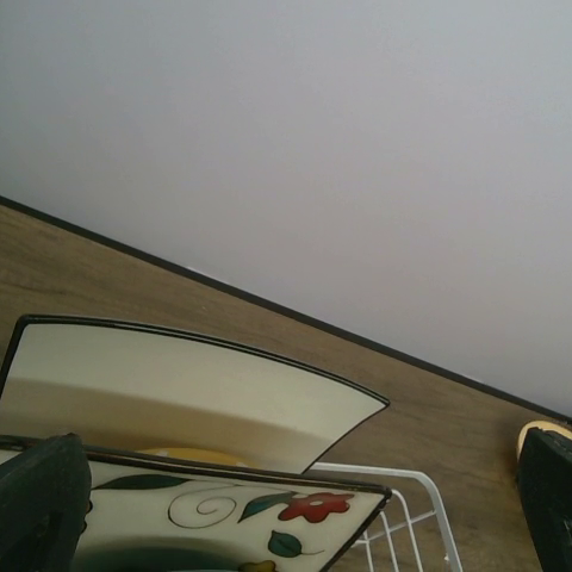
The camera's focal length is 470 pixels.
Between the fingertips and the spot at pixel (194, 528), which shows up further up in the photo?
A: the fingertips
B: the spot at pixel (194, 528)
A
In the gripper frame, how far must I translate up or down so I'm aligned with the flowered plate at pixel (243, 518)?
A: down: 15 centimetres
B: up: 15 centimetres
A
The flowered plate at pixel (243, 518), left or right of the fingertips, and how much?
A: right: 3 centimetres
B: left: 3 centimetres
B
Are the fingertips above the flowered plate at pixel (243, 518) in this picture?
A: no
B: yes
B
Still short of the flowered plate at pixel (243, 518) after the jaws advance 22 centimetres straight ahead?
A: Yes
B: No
B
